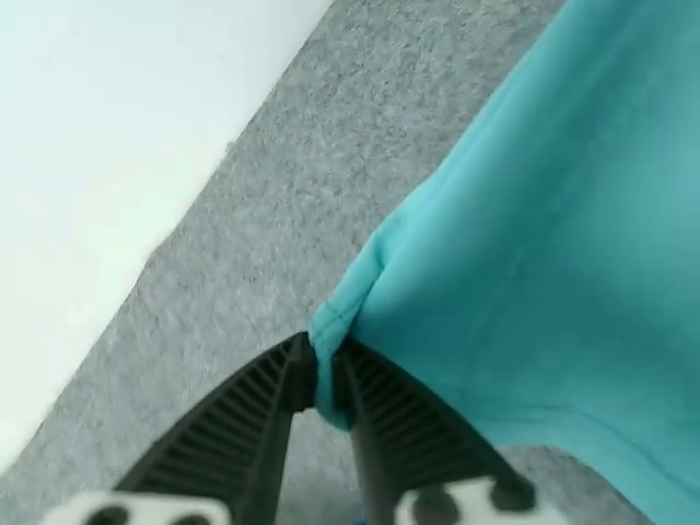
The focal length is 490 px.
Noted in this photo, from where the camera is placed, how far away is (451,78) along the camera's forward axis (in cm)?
27.9

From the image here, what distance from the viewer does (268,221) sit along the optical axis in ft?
1.09

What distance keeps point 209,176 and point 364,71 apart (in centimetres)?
14.2

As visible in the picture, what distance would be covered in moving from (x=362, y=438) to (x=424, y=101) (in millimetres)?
232

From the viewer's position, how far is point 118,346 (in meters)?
0.39

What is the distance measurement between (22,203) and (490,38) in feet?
0.98

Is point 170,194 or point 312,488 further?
point 170,194

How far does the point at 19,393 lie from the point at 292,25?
362 millimetres

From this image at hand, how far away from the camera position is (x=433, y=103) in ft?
0.92

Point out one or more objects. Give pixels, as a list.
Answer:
- teal shirt (524,231)

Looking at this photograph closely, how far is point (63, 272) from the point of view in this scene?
36.0cm

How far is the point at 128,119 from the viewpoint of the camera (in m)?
0.32

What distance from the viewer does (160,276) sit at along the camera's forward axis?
38.2 cm

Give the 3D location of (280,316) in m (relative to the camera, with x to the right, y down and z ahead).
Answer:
(-0.043, 0.033, 0.310)

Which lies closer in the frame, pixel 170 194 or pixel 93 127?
pixel 93 127

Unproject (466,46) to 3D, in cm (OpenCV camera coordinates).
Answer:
(6.6, -12.2, 27.8)

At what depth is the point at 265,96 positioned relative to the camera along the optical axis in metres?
0.36

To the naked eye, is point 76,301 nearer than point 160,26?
No
